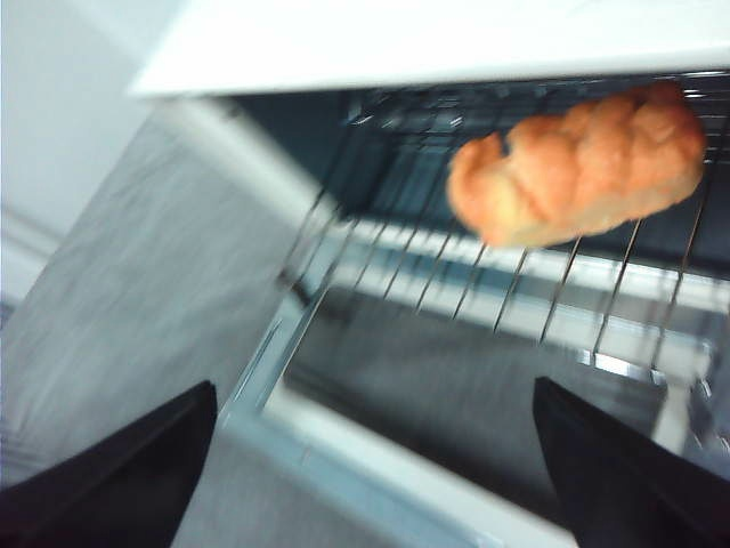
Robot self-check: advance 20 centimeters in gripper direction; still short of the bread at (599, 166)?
no
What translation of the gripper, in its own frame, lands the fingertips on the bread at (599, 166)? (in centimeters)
8.9 centimeters to the right, 3.7 centimeters up, 10.2 centimeters forward
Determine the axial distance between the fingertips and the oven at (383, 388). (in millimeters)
198 millimeters
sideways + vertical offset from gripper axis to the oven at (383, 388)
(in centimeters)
0.6 centimeters to the right, 13.1 centimeters down
